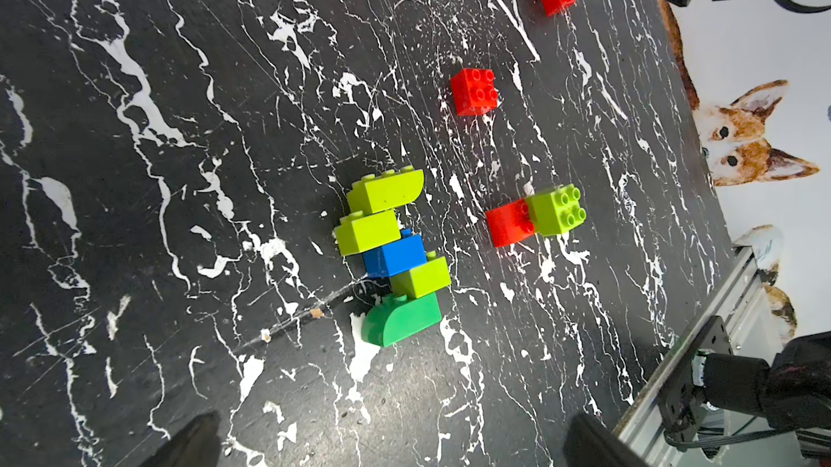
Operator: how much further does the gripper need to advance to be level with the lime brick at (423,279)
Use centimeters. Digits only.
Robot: 13.6
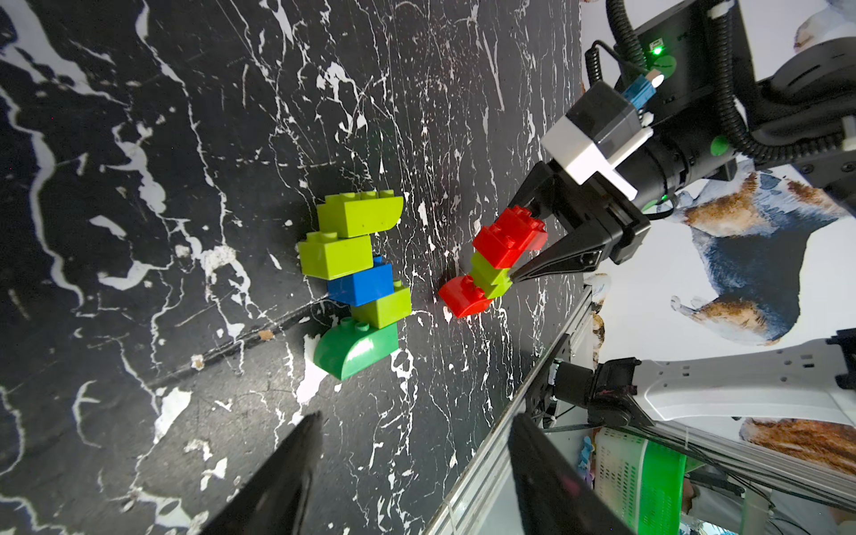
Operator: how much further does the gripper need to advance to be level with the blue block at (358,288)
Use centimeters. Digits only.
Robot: 8.9
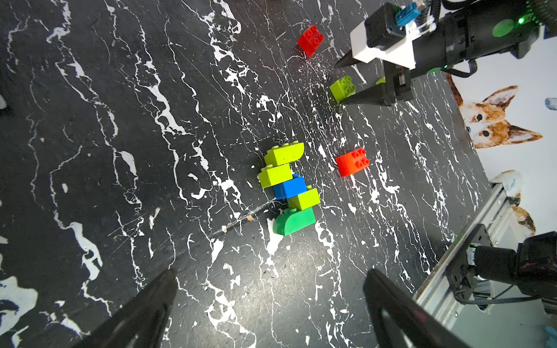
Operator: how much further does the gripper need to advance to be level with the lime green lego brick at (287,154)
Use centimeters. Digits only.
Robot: 16.2
